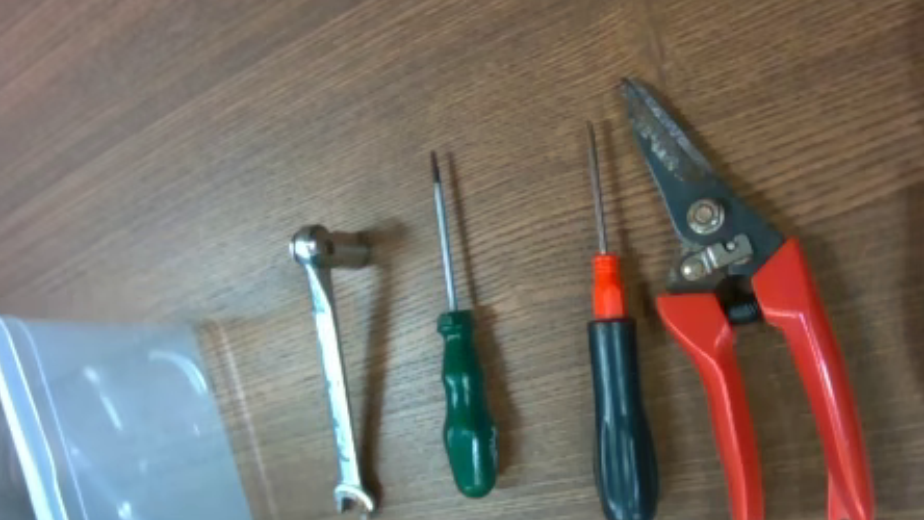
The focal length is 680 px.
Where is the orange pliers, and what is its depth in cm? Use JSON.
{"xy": [737, 283], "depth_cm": 23.1}
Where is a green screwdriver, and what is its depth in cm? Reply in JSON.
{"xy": [471, 429], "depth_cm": 25.8}
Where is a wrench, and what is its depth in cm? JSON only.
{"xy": [321, 248], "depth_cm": 26.4}
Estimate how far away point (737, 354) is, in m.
0.24
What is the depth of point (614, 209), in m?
0.25
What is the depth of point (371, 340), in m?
0.29
